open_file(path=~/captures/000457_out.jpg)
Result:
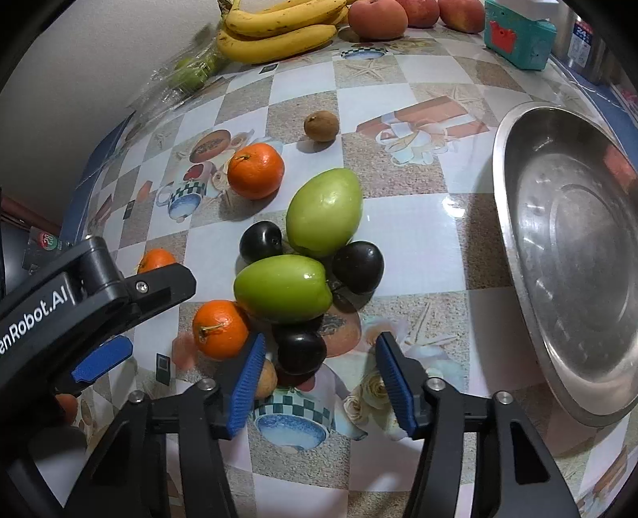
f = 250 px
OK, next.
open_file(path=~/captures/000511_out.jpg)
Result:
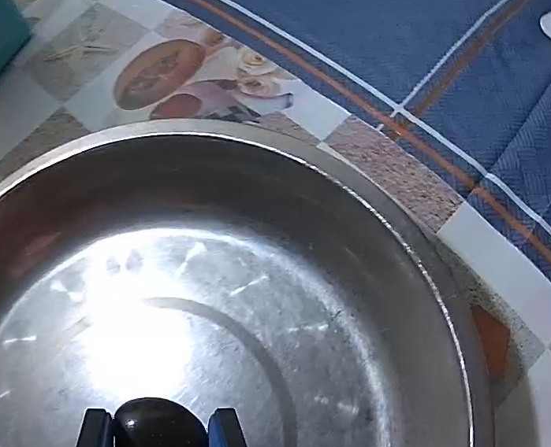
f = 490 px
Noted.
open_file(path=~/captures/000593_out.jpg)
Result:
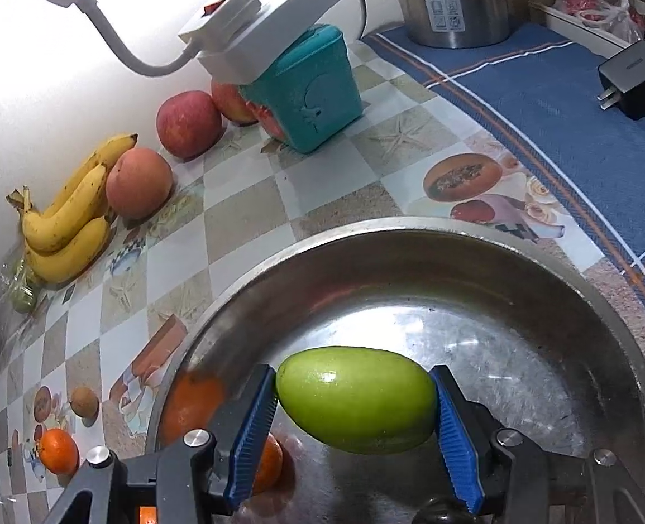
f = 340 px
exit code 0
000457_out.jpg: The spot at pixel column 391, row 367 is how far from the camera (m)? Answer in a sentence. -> The range from the camera to the spot at pixel column 391, row 367 is 0.087 metres.
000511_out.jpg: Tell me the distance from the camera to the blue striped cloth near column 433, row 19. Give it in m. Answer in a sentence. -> Seen from the camera, the blue striped cloth near column 433, row 19 lies at a depth of 0.234 metres.
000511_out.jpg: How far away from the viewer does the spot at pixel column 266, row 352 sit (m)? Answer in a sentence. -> The distance between the lens and the spot at pixel column 266, row 352 is 0.169 metres.
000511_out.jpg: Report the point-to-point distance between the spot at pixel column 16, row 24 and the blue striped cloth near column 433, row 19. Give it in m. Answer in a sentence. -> The 3D distance between the spot at pixel column 16, row 24 and the blue striped cloth near column 433, row 19 comes to 0.246 metres.
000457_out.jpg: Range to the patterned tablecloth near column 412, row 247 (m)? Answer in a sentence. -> Looking through the camera, the patterned tablecloth near column 412, row 247 is about 0.134 metres away.
